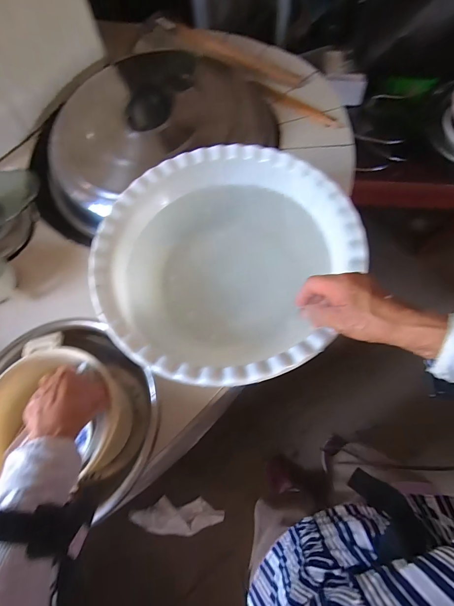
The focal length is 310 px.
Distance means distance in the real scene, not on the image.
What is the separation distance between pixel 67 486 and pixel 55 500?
0.015 m

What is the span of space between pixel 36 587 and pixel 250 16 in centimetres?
179.9

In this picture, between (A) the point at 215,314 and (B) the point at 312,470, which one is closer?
(A) the point at 215,314

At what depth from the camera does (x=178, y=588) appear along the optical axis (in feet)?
3.666

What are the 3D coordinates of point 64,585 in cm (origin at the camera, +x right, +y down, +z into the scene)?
(-53.3, 92.6, 103.0)

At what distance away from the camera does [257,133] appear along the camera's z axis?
647 millimetres

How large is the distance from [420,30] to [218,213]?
2.769 ft

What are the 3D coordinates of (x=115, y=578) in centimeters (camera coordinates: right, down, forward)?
(-39.5, 97.5, 111.0)

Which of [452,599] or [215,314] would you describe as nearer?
[452,599]

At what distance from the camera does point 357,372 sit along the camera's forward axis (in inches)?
45.46

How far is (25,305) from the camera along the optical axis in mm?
593

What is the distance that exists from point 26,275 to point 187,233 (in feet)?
1.102

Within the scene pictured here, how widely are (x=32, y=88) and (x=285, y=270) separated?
2.315 ft

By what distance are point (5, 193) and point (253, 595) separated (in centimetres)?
84.5

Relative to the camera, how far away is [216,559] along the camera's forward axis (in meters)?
1.150

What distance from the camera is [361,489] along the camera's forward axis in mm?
449

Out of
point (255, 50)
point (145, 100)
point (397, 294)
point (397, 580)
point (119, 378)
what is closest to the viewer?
point (397, 580)

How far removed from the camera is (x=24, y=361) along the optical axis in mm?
415

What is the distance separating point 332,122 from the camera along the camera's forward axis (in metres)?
0.685

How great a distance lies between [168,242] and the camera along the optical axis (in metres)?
0.513

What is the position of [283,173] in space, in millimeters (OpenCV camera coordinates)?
(91, -210, 507)

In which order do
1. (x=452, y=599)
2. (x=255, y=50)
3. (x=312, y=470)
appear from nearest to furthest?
(x=452, y=599) → (x=255, y=50) → (x=312, y=470)

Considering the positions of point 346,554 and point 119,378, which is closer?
point 346,554
